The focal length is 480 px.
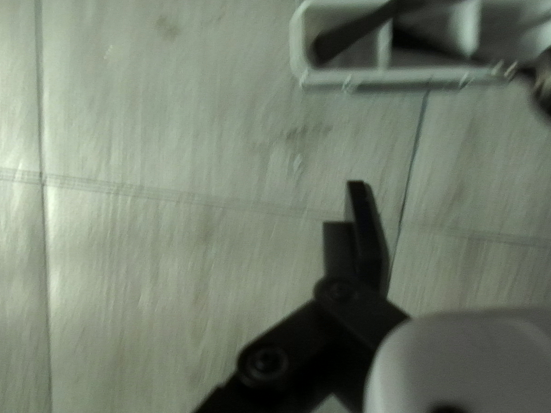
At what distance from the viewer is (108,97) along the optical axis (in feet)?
1.298

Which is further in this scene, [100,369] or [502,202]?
[100,369]

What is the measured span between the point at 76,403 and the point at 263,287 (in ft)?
0.746

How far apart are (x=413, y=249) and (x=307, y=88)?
16.4cm

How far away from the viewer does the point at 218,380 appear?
18.40 inches

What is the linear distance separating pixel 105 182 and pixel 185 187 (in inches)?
2.66

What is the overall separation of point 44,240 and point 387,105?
1.042 feet

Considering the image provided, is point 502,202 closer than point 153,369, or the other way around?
point 502,202

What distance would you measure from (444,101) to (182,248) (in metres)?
0.253

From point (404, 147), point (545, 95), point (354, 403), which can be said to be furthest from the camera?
point (404, 147)

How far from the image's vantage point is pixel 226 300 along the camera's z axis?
44.1 centimetres

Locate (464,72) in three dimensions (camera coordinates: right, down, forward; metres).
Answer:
(0.109, -0.077, 0.267)

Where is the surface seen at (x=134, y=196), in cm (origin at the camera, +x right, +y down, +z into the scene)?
(-11.9, -0.9, 41.9)

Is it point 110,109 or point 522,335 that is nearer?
point 522,335

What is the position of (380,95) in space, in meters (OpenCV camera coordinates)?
(0.083, -0.088, 0.372)

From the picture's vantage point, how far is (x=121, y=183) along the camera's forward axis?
41.7 centimetres

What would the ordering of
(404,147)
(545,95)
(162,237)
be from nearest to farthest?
(545,95), (404,147), (162,237)

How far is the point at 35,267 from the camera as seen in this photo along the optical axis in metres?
0.450

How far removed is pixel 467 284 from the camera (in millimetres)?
413

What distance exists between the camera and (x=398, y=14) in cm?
25.4

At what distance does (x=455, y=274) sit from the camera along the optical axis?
1.350ft

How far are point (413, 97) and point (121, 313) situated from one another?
1.055 ft

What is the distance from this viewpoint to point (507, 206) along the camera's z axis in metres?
0.389
